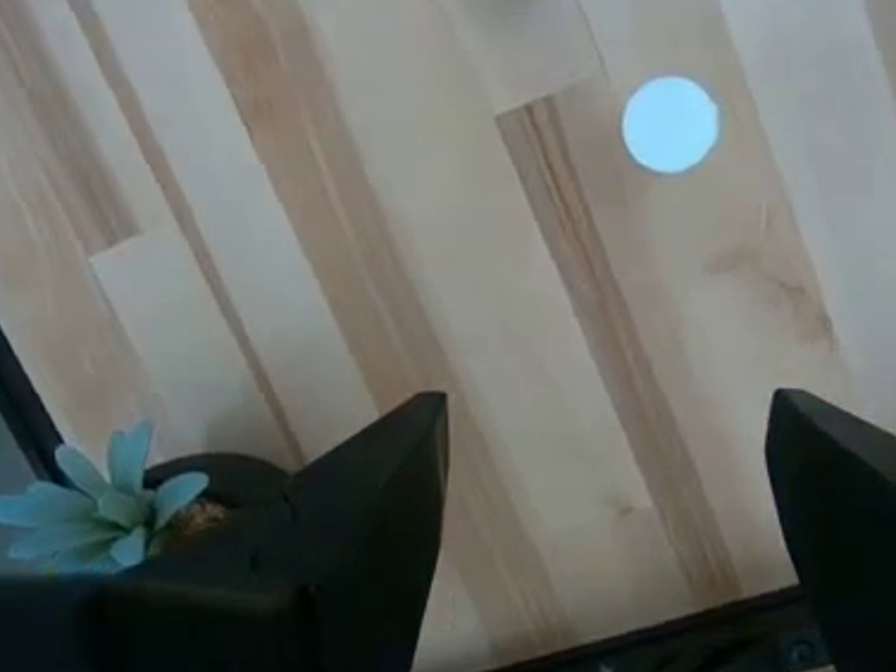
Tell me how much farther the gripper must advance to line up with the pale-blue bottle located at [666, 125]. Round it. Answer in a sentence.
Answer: Ignoring sideways offset, the pale-blue bottle located at [666, 125] is ahead of the fingertips along the gripper's axis by 0.12 m.
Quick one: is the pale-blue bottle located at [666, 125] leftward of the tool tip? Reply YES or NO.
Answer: NO
